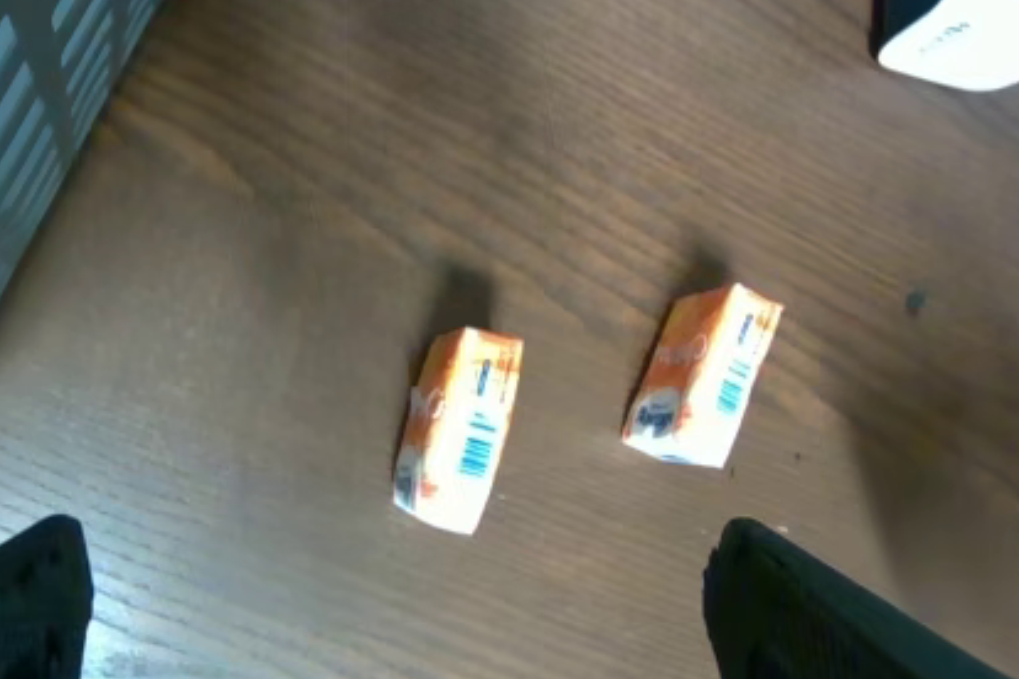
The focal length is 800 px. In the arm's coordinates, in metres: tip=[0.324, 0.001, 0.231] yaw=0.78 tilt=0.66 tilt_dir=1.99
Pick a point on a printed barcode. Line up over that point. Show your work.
Printed barcode: at (734, 387)
Where the gripper would land: (231, 451)
Gap right in the image ≈ 0.198 m
Gap up in the image ≈ 0.027 m
Image right, in the arm's axes = (cos(yaw), sin(yaw)) = (cos(0.78), sin(0.78)) = (0.711, 0.703)
Image up, in the arm's axes = (-sin(yaw), cos(yaw)) = (-0.703, 0.711)
Move = gap right × image right + gap up × image up = 0.198 × (0.711, 0.703) + 0.027 × (-0.703, 0.711) = (0.122, 0.158) m
Goal = tip + move = (0.324, 0.001) + (0.122, 0.158) = (0.446, 0.159) m
Distance to move = √(0.122² + 0.158²) = 0.200 m
Lined up before the move (within 0.02 m)? 0.200 ≥ 0.02, so no
